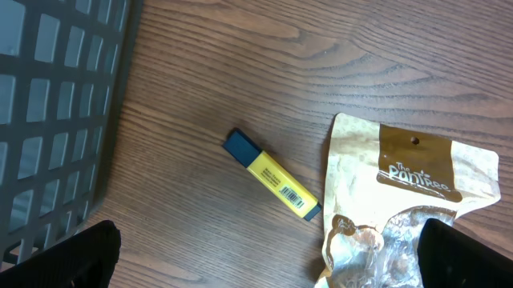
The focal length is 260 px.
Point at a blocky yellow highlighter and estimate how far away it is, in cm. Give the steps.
Pixel: (244, 150)
Endpoints: (229, 136), (315, 214)
Apparent size = √((315 − 229)² + (214 − 136)²) = 116 px
Real size ≈ 11.4 cm
Distance from the camera = focal length × real size ÷ apparent size = 260 × 11.4 ÷ 116 = 25.6 cm
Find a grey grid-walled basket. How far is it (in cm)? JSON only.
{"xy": [66, 38], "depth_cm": 15.7}
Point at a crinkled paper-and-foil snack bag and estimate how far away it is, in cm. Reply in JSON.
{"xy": [409, 177], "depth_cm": 22.4}
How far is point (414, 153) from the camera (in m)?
0.237
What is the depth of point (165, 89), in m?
0.267
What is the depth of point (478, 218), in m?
0.257
